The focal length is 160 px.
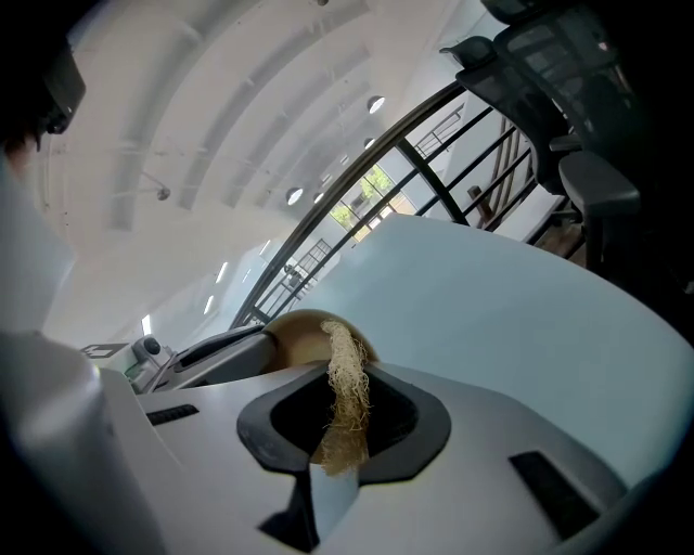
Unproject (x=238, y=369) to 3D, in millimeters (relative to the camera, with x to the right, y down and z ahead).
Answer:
(-76, 62, 92)

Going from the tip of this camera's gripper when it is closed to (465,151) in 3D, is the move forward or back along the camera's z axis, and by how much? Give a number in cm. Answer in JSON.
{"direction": "forward", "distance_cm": 141.3}

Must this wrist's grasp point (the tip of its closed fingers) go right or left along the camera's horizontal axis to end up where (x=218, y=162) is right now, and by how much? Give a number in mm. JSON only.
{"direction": "left", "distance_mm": 2577}

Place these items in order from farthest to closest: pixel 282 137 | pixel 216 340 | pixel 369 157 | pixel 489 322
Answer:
pixel 282 137
pixel 369 157
pixel 216 340
pixel 489 322

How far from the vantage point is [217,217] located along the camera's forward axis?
3185 millimetres

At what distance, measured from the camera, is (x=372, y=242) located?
1.612ft

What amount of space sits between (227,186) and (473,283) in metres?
4.758

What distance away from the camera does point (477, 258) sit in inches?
5.34

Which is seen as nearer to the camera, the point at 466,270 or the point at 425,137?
the point at 466,270

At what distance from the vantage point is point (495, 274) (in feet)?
0.358

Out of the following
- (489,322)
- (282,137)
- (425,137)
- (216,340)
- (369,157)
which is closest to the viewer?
(489,322)

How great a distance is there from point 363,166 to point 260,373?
811mm

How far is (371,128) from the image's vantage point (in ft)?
14.756

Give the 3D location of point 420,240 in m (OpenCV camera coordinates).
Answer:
(0.121, -0.066, 0.260)

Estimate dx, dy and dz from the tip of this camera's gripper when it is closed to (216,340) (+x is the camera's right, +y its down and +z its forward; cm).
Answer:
(-11.5, 0.4, 1.6)

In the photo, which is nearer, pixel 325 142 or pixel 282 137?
pixel 282 137

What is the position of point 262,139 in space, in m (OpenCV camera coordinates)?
(-1.932, -3.175, 2.796)

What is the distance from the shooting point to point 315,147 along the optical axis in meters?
4.290

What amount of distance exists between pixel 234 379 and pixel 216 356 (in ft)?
0.072

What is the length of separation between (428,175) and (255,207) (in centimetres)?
541.6

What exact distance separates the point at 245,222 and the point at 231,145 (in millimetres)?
2081

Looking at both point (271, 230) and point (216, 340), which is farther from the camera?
point (271, 230)

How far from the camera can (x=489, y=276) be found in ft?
0.370

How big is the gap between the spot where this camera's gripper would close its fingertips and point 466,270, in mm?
140

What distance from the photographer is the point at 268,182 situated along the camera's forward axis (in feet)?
13.483

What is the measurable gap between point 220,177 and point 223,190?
0.410 meters

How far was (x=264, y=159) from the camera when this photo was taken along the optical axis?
10.858ft
